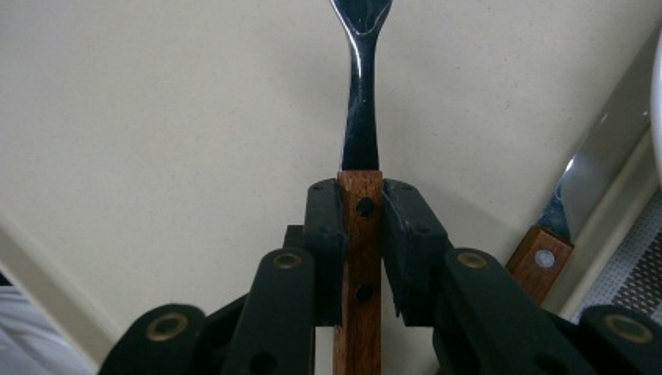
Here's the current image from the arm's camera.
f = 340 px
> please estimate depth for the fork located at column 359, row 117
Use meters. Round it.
0.09 m.
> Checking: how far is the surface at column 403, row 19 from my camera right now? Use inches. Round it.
6 in.
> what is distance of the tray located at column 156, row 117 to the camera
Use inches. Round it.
6 in.
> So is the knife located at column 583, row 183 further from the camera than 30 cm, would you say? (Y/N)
N.
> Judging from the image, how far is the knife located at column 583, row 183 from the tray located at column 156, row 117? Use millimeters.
182 mm.
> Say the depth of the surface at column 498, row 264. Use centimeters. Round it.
7 cm.
